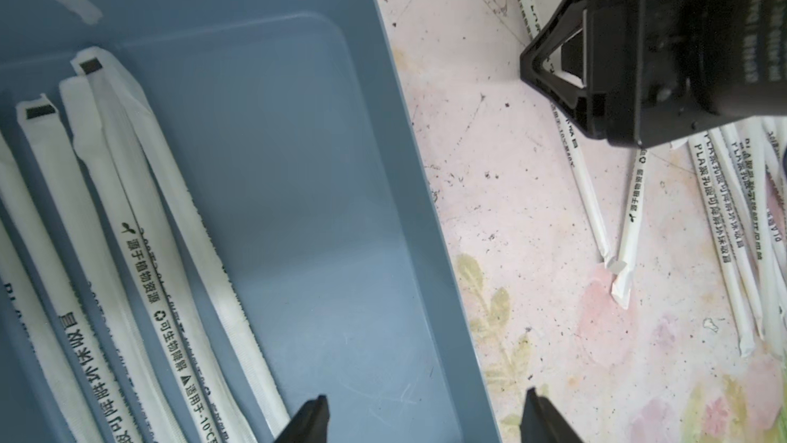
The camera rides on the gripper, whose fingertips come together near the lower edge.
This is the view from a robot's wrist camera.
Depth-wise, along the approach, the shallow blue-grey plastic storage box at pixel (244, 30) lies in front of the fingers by 127 mm.
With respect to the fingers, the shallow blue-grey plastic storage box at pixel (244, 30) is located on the left.
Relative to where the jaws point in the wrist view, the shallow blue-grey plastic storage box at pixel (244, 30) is 87 mm up.
